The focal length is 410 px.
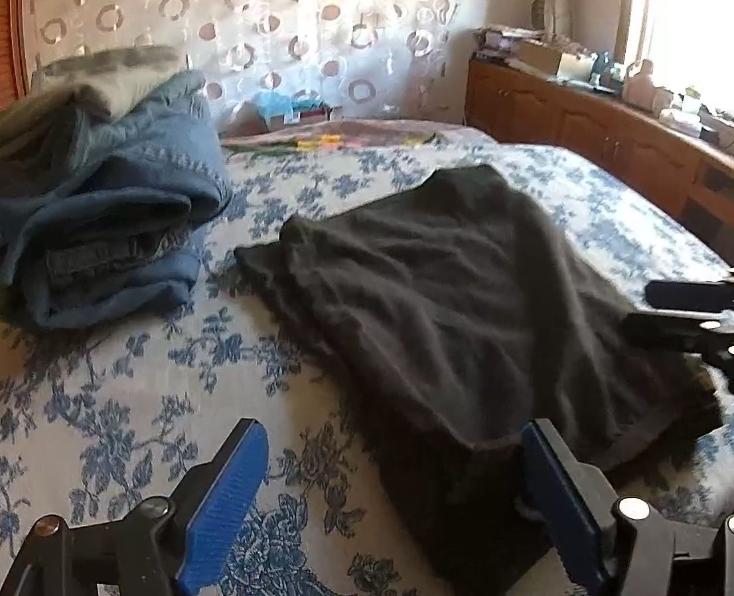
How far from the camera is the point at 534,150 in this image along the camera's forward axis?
0.476m

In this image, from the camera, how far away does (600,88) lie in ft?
4.782

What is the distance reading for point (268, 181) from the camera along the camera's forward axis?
1.218ft

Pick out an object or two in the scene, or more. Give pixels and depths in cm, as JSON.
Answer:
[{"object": "blue floral sheet", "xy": [92, 408], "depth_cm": 17.1}, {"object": "cluttered wooden cabinet", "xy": [636, 143], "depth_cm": 119.1}]

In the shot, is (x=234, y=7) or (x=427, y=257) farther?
(x=234, y=7)

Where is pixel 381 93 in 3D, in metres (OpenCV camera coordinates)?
(0.064, -1.079, 1.974)

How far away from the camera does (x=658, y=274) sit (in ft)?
0.889

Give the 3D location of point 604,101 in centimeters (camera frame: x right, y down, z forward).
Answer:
(91.5, -79.5, 128.3)

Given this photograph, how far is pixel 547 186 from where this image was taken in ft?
1.251

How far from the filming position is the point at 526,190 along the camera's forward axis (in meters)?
0.367

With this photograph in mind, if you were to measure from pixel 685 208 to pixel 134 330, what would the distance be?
151.7 cm

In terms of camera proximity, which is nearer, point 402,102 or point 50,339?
point 50,339

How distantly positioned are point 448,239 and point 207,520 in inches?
8.63

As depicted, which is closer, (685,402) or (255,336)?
(685,402)

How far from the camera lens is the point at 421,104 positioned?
2.063 meters

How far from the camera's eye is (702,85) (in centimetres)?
112.6

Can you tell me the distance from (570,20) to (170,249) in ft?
7.599

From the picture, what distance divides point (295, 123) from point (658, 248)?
171.5 cm
